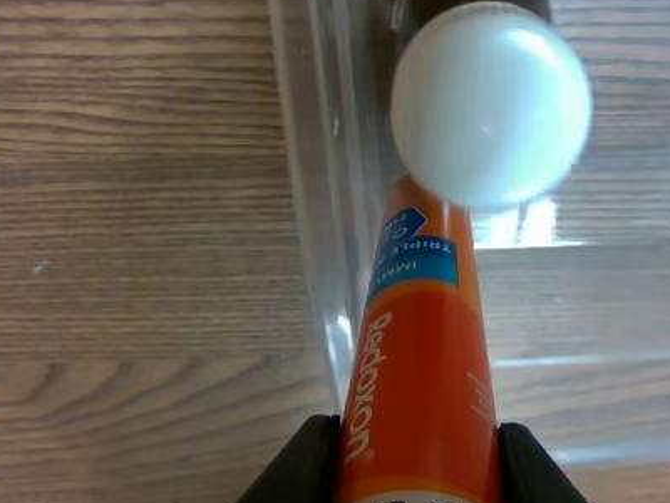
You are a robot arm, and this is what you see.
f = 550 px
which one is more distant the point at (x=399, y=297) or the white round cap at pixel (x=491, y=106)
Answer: The farther one is the point at (x=399, y=297).
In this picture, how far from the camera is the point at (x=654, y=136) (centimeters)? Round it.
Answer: Depth: 18 cm.
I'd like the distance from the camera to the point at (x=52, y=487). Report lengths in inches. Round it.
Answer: About 12 in from the camera.
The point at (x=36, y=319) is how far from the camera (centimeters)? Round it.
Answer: It's 25 cm away.
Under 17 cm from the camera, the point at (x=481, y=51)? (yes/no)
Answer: Yes.
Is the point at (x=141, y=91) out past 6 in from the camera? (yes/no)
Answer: Yes.
